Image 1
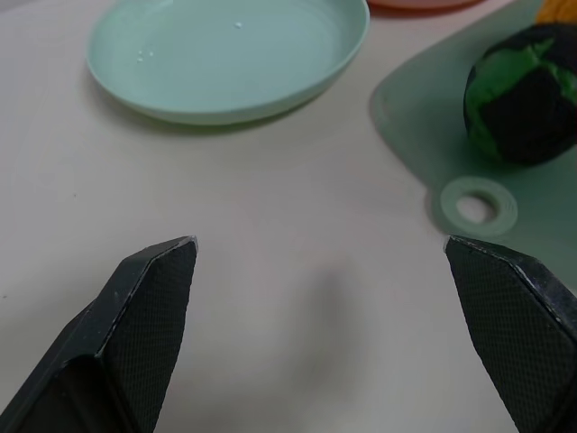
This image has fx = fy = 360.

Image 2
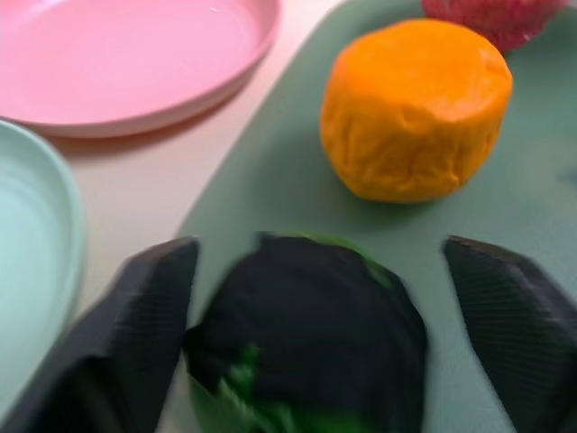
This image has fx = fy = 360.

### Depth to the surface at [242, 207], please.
Roughly 6.3 inches

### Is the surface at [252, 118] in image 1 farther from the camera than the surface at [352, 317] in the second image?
Yes

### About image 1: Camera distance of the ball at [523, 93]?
Roughly 5.8 inches

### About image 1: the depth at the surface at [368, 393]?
Roughly 4.9 inches

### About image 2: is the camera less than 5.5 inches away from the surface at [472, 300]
Yes

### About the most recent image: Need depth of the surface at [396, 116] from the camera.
Roughly 4.5 inches

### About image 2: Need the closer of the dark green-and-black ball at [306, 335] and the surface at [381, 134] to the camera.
The dark green-and-black ball at [306, 335]

